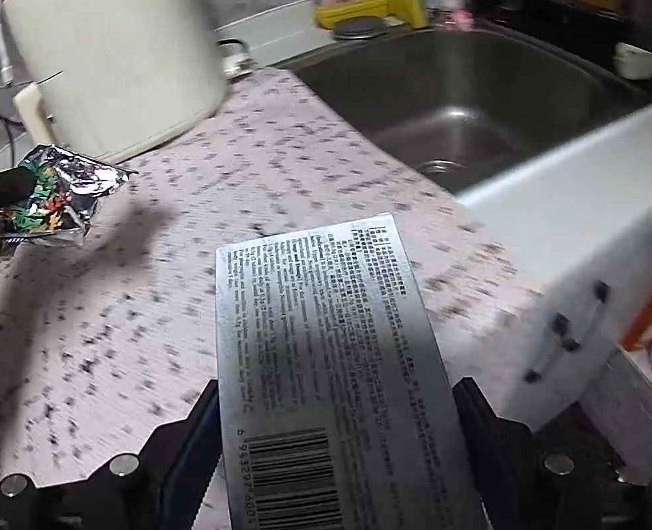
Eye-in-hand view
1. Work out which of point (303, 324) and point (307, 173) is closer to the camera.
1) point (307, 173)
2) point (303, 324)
2
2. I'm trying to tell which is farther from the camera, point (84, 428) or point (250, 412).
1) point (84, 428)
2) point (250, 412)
1
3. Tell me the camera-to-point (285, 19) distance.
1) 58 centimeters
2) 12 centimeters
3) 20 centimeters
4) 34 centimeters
1
